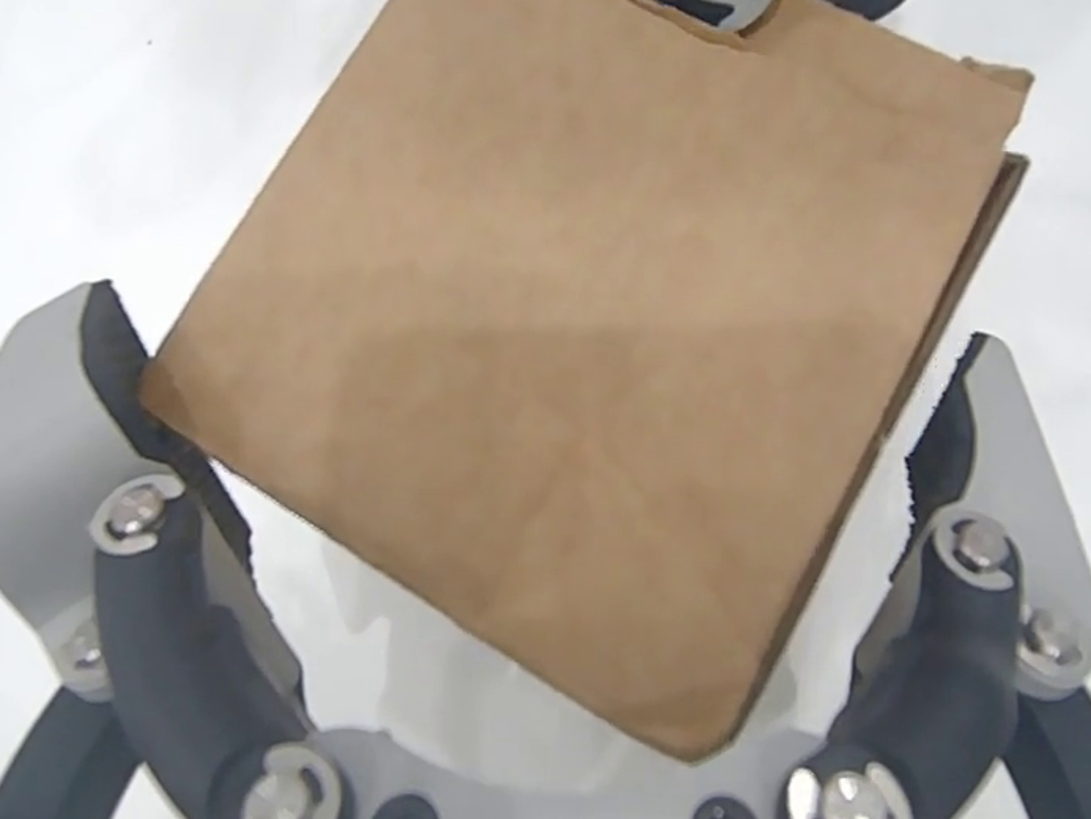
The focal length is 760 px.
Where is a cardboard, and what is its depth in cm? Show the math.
Location: (581, 309)
Edge pixels: (315, 111), (884, 436)
Apparent size = sqrt((884 - 315)**2 + (436 - 111)**2) = 655 px
Physical size ~ 7.8 cm
Distance from the camera = focal length * physical size / apparent size = 760 * 7.8 / 655 = 9.1 cm
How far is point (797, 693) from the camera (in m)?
0.143
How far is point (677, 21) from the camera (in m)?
0.095
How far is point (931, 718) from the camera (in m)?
0.066
